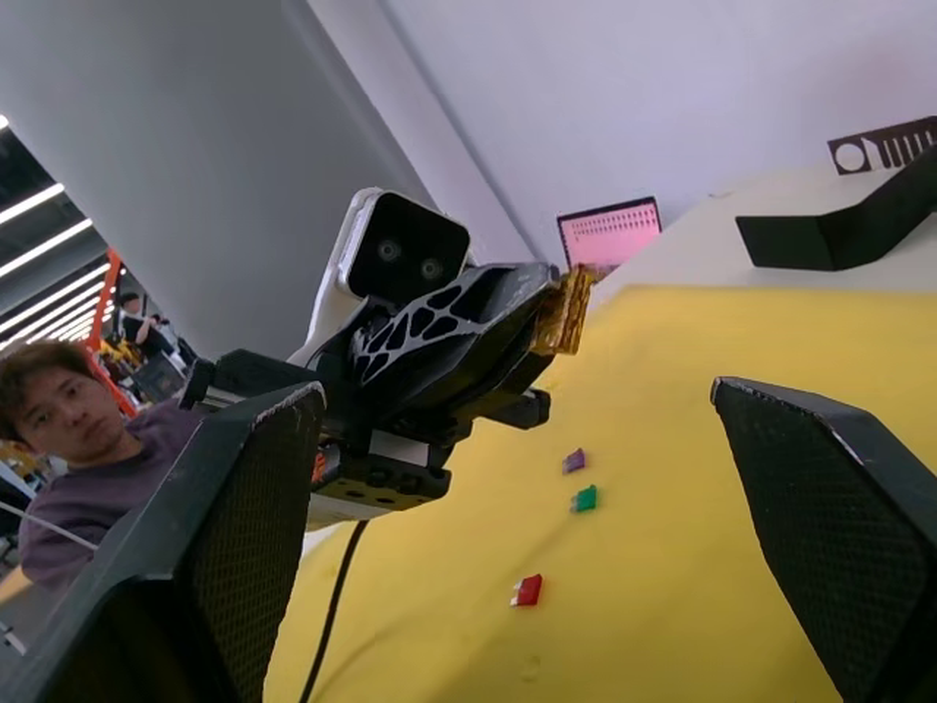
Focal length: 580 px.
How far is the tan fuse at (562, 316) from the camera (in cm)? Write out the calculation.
Actual size ~ 1.9 cm
Edge pixels: (548, 355), (583, 264)
Apparent size = sqrt((583 - 548)**2 + (355 - 264)**2) = 97 px
Depth = focal length * actual size / apparent size = 580 * 1.9 / 97 = 11.4 cm
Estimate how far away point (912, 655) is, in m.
0.061
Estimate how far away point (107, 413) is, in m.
1.025
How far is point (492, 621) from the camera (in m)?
0.325
